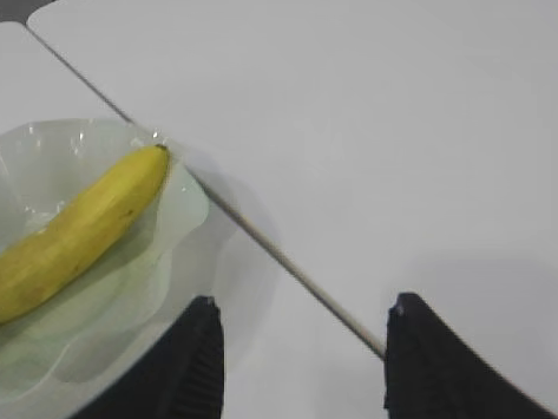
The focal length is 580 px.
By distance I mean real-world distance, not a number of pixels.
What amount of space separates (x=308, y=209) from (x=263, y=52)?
21.8cm

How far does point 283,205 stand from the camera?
0.44 meters

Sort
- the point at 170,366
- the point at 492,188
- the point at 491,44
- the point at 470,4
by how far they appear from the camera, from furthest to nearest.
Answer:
the point at 470,4 > the point at 491,44 > the point at 492,188 > the point at 170,366

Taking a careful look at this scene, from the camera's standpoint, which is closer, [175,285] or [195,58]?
[175,285]

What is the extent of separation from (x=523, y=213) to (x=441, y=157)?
0.08m

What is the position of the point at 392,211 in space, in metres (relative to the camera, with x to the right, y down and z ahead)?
(0.083, 0.002, 0.420)

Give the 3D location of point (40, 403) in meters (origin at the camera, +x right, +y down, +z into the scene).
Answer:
(-0.142, 0.115, 0.360)

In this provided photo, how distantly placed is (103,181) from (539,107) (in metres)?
0.35

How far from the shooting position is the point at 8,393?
0.31 m

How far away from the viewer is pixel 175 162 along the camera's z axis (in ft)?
1.36

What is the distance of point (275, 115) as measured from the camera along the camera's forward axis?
0.51 meters

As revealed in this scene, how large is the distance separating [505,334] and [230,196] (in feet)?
0.73

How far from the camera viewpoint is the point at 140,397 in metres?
0.08

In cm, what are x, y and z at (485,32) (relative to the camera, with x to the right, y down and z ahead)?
(20.1, -17.2, 55.1)

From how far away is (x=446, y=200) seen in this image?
0.42 m

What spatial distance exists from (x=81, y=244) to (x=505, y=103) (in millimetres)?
352

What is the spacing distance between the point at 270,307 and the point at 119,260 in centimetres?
11.9

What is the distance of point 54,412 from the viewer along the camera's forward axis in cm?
35.5

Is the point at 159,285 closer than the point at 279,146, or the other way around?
the point at 159,285

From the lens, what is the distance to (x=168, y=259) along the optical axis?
346 mm

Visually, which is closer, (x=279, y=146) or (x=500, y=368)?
(x=500, y=368)

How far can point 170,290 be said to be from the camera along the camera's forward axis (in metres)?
0.40

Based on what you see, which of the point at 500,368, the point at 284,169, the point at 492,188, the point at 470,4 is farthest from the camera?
the point at 470,4
